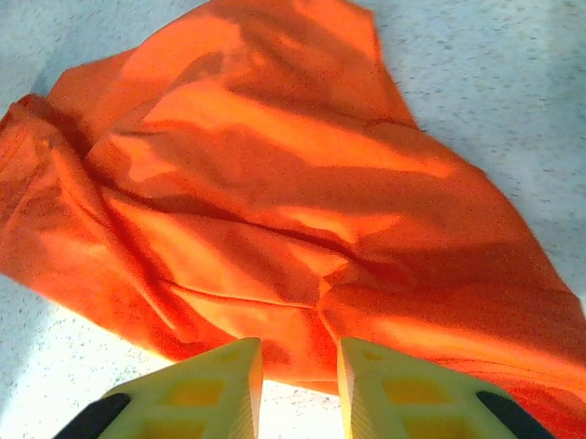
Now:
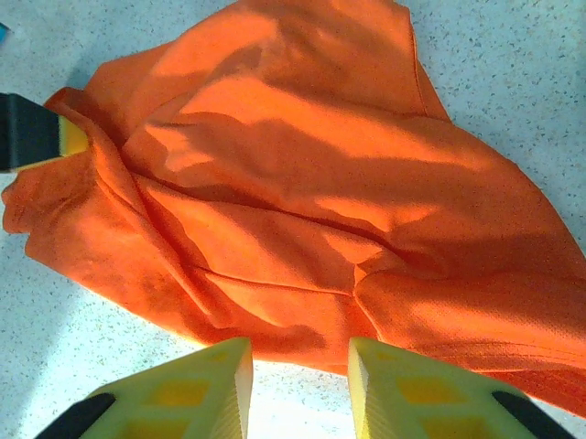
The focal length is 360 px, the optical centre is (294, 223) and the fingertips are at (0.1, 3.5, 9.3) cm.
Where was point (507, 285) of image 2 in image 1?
[473, 297]
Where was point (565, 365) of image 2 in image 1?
[531, 382]
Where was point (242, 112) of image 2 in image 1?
[205, 119]
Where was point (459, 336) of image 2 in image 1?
[420, 352]
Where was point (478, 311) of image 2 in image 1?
[442, 325]
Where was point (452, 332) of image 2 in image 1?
[414, 348]
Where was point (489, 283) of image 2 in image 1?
[454, 296]
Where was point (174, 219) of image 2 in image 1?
[137, 231]
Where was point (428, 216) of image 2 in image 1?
[394, 225]
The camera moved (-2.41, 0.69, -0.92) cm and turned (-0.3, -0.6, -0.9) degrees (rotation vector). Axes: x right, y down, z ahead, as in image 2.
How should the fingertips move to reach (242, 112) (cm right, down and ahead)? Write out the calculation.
Match in image 1: (205, 119)
Lens distortion: small
With the camera's turn undone = (205, 119) rotated by (0.3, 0.6, 0.9) degrees = (211, 116)
Parallax in x = 211 - 242 = -31 px
Pixels from centre = 211 - 294 = -83 px
Depth = (focal length × move right - pixels from centre × move ahead) / parallax = (360 × (-2.41) - (-83) × (-0.92)) / (-31) = (-867.6 - 76.36) / (-31) = -943.96 / (-31) = 30.5 cm
Right of the camera = (x - centre x) × depth / focal length = (242 - 294) × 30.5 / 360 = -4.4 cm
Down from the camera = (y - centre y) × depth / focal length = (112 - 223) × 30.5 / 360 = -9.4 cm
Offset = (right, down, depth) - fingertips = (-4.4, -9.4, 30.5) - (0.1, 3.5, 9.3) = (-4.5, -12.9, 21.2) cm
Between the fingers? no
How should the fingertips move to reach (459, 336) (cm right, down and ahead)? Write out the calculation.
Match in image 1: (420, 352)
Lens distortion: small
With the camera's turn undone = (420, 352) rotated by (0.3, 0.6, 0.9) degrees = (422, 352)
Parallax in x = 422 - 459 = -37 px
Pixels from centre = 422 - 294 = 128 px
Depth = (focal length × move right - pixels from centre × move ahead) / parallax = (360 × (-2.41) - 128 × (-0.92)) / (-37) = (-867.6 - (-117.76)) / (-37) = -749.84 / (-37) = 20.3 cm
Right of the camera = (x - centre x) × depth / focal length = (459 - 294) × 20.3 / 360 = 9.3 cm
Down from the camera = (y - centre y) × depth / focal length = (336 - 223) × 20.3 / 360 = 6.4 cm
Offset = (right, down, depth) - fingertips = (9.3, 6.4, 20.3) - (0.1, 3.5, 9.3) = (9.2, 2.9, 11.0) cm
Between the fingers? no
